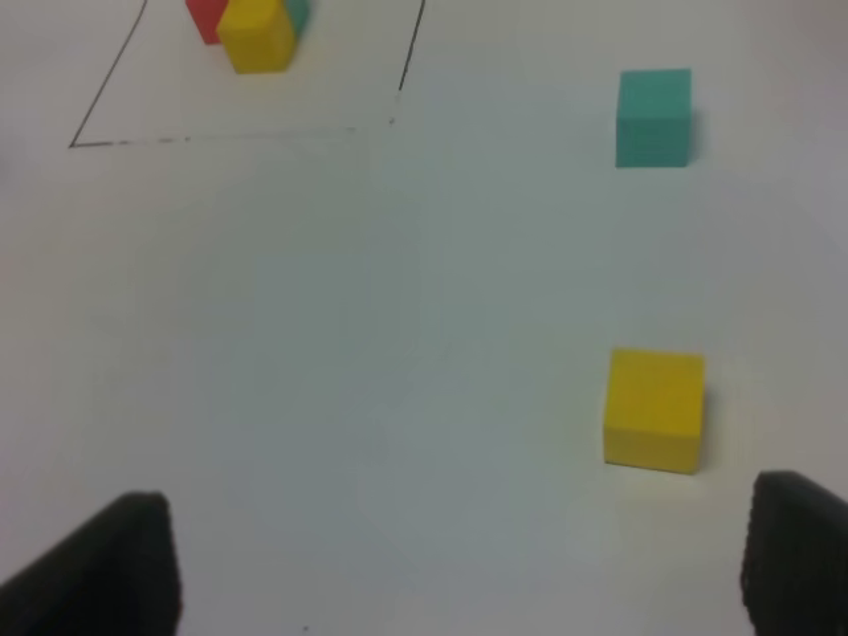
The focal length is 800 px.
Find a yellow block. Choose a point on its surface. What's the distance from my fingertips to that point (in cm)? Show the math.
Where the fingertips would meet: at (443, 519), depth ≈ 12.0 cm
Yellow block: at (656, 410), depth ≈ 35.1 cm
Forward = object depth − fingertip depth = 35.1 − 12.0 = 23.1 cm
Right of the fingertips ≈ 9.7 cm
Down from the fingertips ≈ 1.0 cm
Straight-line distance = √(forward² + right² + down²) = √(23.1² + 9.7² + 1.0²) = 25.1 cm
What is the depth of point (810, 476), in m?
0.358
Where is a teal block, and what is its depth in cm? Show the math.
Pixel: (652, 118)
Opposite edges: (654, 70), (654, 166)
Size in pixels = 166 − 70 = 96 px
Actual size ≈ 5.4 cm
Distance = focal length × actual size ÷ size in pixels = 800 × 5.4 ÷ 96 = 45.0 cm
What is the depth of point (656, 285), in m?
0.435
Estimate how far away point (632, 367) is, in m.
0.366
